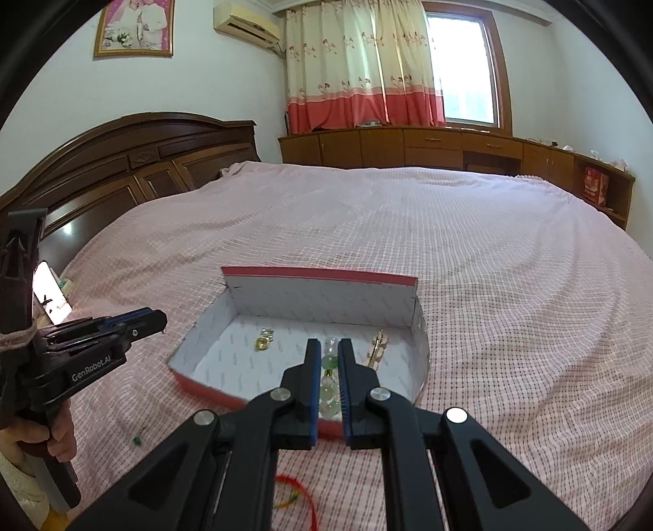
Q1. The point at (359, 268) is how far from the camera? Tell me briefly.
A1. 17.6 inches.

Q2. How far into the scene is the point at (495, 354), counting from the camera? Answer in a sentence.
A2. It's roughly 9.8 inches from the lens.

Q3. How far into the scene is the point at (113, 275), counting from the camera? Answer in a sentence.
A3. It's about 17.6 inches away.

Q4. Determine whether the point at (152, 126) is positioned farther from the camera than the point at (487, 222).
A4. yep

